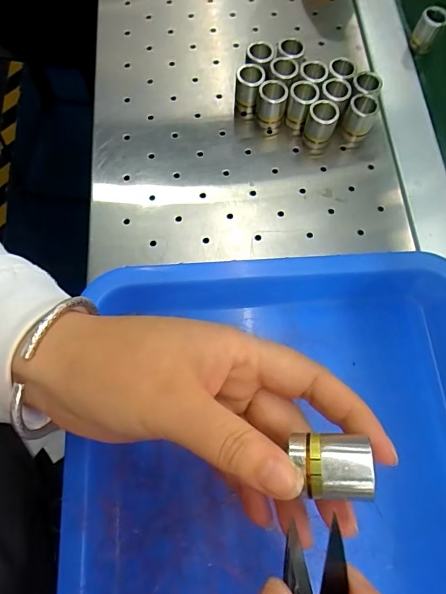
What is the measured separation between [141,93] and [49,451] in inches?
11.81

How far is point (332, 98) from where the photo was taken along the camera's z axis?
324 mm

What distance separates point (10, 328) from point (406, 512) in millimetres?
247

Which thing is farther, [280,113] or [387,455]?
[280,113]

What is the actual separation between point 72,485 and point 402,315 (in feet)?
0.765

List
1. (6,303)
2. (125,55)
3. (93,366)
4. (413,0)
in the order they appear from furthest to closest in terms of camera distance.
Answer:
(413,0)
(125,55)
(6,303)
(93,366)

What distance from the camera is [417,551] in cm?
24.5

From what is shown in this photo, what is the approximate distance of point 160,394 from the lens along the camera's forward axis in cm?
15.1

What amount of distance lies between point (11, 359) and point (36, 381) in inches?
0.53

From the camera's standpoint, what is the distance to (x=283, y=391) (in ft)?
0.569

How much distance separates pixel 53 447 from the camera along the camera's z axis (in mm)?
323

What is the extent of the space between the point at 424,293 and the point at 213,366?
18.5cm

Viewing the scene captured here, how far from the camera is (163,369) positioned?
15.6 cm

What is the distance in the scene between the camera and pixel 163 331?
169mm

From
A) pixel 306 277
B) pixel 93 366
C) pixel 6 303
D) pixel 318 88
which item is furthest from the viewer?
pixel 318 88

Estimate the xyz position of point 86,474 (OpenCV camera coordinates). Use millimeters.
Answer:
(-73, 96, 224)

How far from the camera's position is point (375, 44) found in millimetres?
393

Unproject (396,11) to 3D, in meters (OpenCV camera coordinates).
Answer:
(0.164, -0.271, 0.395)

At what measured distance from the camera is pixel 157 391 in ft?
0.495

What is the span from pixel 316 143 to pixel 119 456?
0.273 metres

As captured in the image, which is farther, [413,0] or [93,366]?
[413,0]

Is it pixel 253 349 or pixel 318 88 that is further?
pixel 318 88

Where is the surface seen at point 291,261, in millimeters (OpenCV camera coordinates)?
(46, -24, 276)
